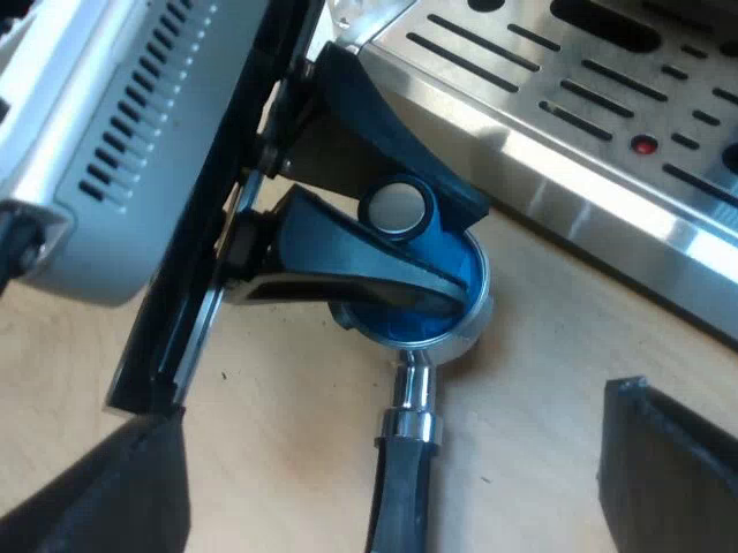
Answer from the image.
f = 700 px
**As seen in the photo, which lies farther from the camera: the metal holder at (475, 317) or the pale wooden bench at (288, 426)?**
The pale wooden bench is more distant.

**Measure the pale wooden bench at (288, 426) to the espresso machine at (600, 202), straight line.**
Close to 165 millimetres.

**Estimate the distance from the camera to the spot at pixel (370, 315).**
About 259 millimetres from the camera.

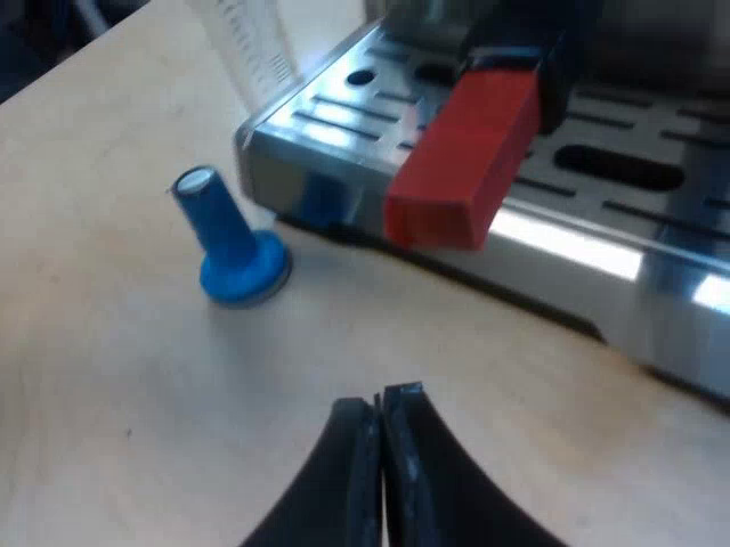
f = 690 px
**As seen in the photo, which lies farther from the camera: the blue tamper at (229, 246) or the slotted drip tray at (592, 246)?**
The blue tamper is more distant.

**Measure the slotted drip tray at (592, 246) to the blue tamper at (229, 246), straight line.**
Close to 186 millimetres.

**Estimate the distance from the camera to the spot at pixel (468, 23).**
About 393 millimetres from the camera.

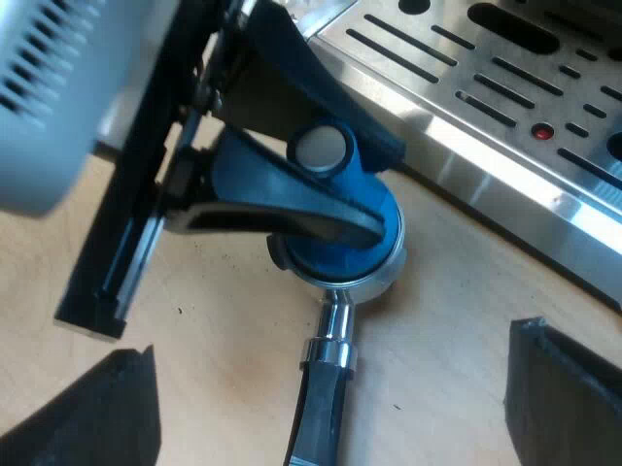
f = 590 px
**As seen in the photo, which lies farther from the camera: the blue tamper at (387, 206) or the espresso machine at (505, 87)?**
The espresso machine is more distant.

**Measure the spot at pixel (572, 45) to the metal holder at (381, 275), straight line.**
Close to 174 millimetres.

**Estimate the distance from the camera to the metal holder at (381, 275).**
About 261 millimetres from the camera.

